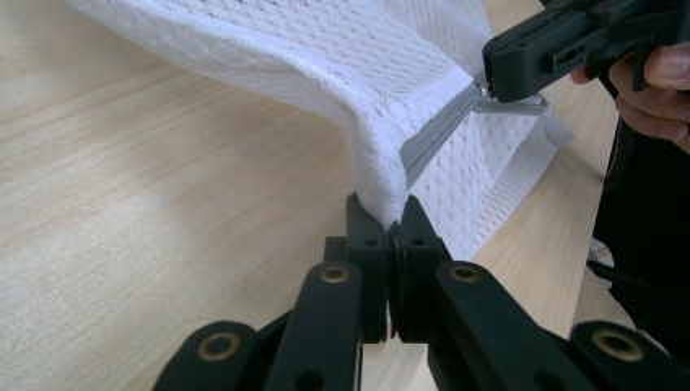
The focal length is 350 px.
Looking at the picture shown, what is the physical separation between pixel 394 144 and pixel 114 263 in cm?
8.9

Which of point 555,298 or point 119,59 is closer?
point 119,59

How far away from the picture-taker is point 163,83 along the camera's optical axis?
0.132 metres

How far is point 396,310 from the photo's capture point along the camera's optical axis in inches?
3.20

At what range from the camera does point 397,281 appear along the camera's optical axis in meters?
0.080

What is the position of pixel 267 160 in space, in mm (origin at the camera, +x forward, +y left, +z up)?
(145, 32, 14)

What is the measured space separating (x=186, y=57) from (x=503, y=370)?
119mm

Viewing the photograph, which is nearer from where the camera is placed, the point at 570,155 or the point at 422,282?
the point at 422,282

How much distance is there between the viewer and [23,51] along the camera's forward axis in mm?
111

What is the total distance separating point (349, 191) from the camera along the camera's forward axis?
163 millimetres

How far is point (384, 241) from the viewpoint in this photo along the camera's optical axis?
3.31 inches

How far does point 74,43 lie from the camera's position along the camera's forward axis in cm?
12.0

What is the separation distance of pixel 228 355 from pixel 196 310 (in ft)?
0.216

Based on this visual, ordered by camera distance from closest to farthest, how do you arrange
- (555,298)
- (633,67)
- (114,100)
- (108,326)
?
(108,326), (114,100), (633,67), (555,298)

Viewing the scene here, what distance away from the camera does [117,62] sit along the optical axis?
4.94 inches

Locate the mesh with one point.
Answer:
[389,74]

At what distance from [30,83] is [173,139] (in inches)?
1.67

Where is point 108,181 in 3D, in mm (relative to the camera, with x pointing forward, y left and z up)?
(111, 75, 4)
